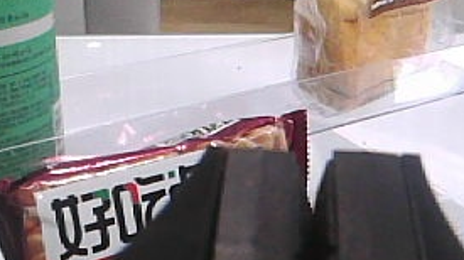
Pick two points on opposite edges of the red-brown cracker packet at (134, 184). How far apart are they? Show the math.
Actual span ~ 12.2 cm
Edges: (4, 256), (256, 117)
Apparent span = sqrt((256 - 4)**2 + (256 - 117)**2) = 288 px
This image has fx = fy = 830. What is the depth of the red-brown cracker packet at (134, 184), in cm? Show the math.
Depth = focal length * actual span / apparent span = 830 * 12.2 / 288 = 35.2 cm
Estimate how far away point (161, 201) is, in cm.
34.4
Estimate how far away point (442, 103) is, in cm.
75.3
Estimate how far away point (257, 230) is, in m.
0.095
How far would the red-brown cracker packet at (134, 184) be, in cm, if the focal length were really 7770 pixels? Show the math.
Depth = focal length * actual span / apparent span = 7770 * 12.2 / 288 = 329.1 cm
